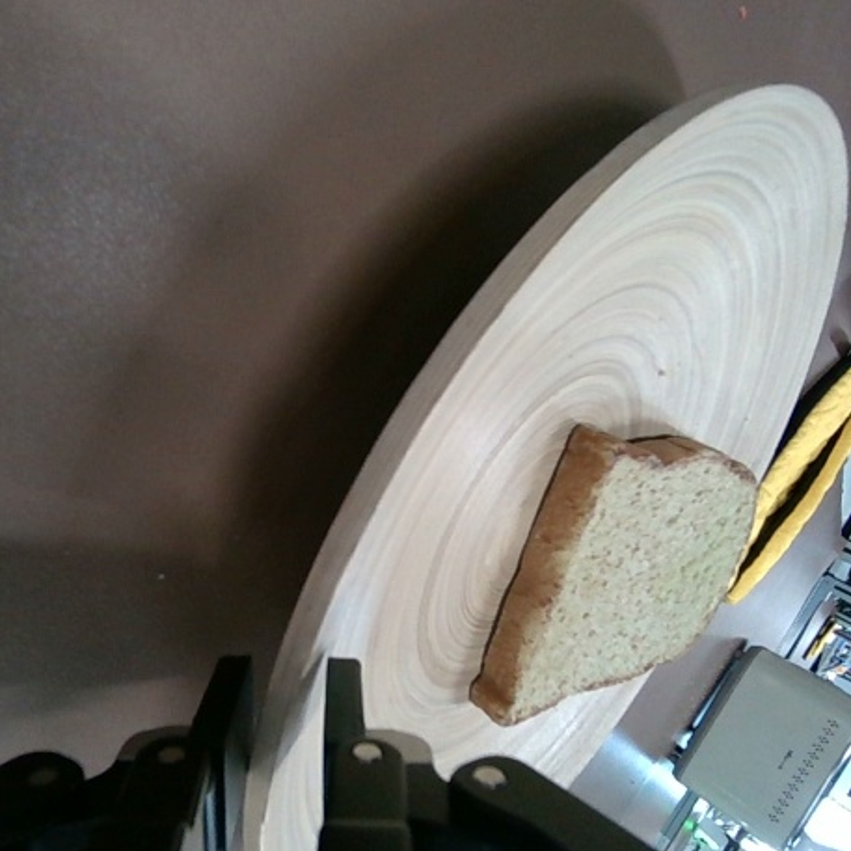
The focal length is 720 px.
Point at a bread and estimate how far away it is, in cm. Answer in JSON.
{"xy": [626, 576], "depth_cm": 29.0}
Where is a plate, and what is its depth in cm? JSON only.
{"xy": [607, 354], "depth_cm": 23.3}
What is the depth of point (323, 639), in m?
0.137
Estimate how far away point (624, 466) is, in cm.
24.9
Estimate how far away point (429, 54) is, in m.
0.150
